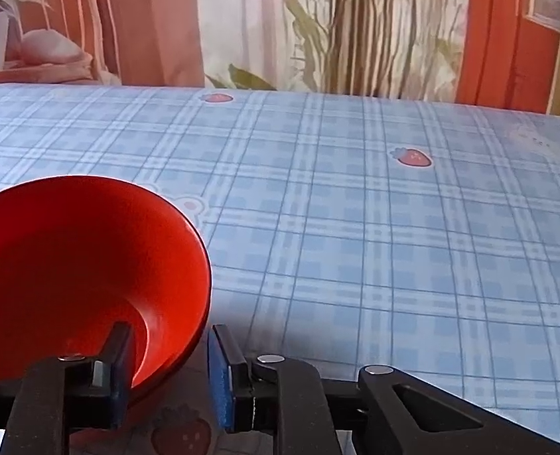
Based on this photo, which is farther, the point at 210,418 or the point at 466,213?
the point at 466,213

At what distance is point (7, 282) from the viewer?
0.189m

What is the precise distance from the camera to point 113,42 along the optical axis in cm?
56.0

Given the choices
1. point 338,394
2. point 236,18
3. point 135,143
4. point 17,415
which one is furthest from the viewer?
point 236,18

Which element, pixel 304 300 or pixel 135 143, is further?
pixel 135 143

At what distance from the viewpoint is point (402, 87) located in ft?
1.718

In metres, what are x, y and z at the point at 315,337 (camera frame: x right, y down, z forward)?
(0.018, 0.053, 0.237)

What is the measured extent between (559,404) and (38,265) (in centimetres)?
25.3

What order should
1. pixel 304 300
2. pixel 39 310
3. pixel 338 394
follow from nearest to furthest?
1. pixel 338 394
2. pixel 39 310
3. pixel 304 300

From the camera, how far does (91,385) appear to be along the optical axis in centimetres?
8.9

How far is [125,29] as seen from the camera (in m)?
0.546

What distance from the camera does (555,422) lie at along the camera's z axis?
0.645 feet

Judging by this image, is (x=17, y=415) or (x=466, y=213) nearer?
(x=17, y=415)

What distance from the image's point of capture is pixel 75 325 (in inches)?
7.68

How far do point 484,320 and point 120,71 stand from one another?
522mm

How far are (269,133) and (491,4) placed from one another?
277 millimetres

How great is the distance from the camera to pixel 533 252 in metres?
0.286

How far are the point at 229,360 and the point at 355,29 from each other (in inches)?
18.50

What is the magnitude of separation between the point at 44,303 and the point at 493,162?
332 mm

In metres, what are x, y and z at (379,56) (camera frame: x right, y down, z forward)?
(0.114, -0.181, 0.510)

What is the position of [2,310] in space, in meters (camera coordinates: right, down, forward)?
(-0.116, 0.036, 0.185)

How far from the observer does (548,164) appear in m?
0.369

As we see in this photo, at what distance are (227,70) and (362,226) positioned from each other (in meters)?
0.333
